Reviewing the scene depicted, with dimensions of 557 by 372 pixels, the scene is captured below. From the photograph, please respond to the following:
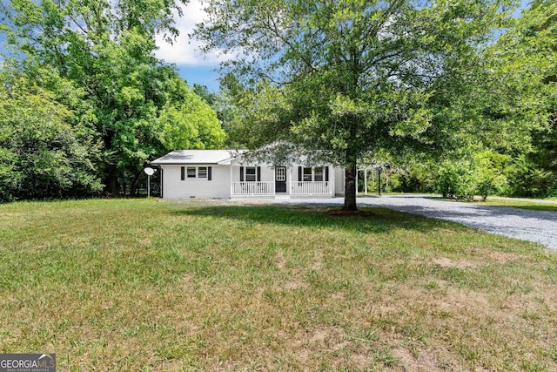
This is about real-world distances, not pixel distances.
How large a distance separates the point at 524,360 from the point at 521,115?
920cm

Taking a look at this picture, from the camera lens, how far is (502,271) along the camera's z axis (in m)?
4.37

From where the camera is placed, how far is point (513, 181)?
64.2 ft

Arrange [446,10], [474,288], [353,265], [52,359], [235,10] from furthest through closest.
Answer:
[235,10] → [446,10] → [353,265] → [474,288] → [52,359]

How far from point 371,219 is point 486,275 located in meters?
4.94

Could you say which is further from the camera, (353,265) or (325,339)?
(353,265)

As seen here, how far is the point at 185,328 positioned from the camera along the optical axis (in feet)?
8.95

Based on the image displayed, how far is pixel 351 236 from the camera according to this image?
663 centimetres

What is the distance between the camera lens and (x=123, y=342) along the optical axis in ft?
8.18

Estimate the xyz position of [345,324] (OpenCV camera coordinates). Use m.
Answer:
(0.67, 1.39, 2.84)

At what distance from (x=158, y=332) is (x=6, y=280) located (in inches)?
114

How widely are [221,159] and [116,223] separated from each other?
431 inches

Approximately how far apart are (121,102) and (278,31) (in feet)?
45.1

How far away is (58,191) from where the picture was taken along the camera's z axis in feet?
58.4

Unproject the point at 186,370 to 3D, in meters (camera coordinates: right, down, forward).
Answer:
(-0.70, 1.41, 2.16)

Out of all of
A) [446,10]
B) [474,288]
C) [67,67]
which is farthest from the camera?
[67,67]

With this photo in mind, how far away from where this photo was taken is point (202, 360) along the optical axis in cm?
228

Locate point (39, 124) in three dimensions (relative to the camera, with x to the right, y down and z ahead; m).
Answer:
(-12.58, -3.25, 14.88)

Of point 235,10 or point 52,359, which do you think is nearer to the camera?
point 52,359

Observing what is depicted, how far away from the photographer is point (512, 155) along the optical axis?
20.5m

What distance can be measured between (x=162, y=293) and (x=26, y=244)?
4465mm

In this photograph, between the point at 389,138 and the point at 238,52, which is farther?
the point at 238,52

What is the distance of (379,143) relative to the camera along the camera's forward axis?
7.80 meters
